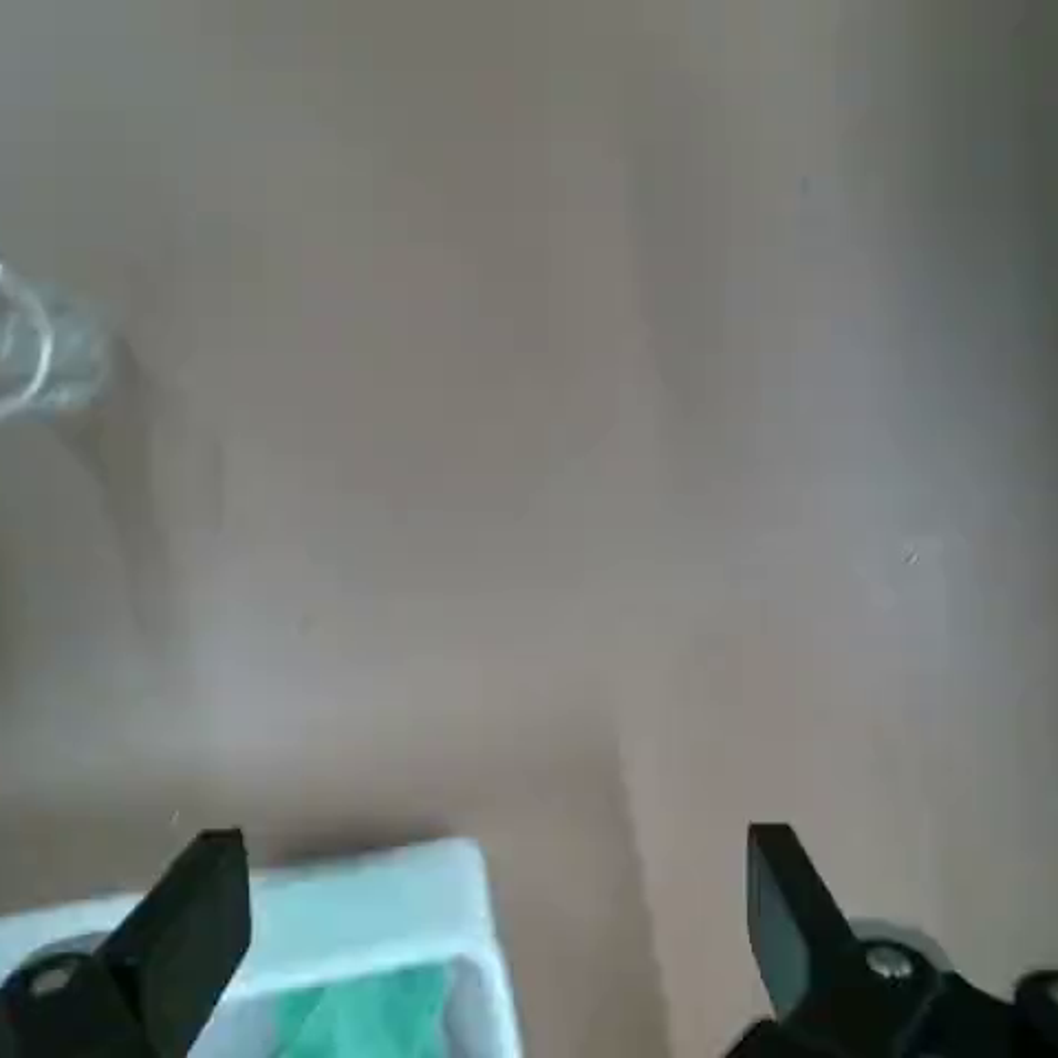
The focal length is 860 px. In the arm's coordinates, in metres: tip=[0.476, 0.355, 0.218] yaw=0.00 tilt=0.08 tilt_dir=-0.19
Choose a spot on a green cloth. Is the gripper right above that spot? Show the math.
Green cloth: at (384, 1015)
Going straight down, the gripper lands at: (495, 595)
Error right in the picture ≈ -0.049 m
Error up in the picture ≈ -0.173 m
Picture right, in the arm's axes = (cos(yaw), sin(yaw)) = (cos(0.00), sin(0.00)) = (1.000, 0.000)
Picture up, in the arm's axes = (-sin(yaw), cos(yaw)) = (0.000, 1.000)
Move = error right × picture right + error up × picture up = -0.049 × (1.000, 0.000) + (-0.173) × (0.000, 1.000) = (-0.049, -0.173) m
New position = tip + move = (0.476, 0.355) + (-0.049, -0.173) = (0.427, 0.182) m
Distance to move = √((-0.049)² + (-0.173)²) = 0.180 m
Lined up (within 0.02 m)? 0.180 ≥ 0.02, so no
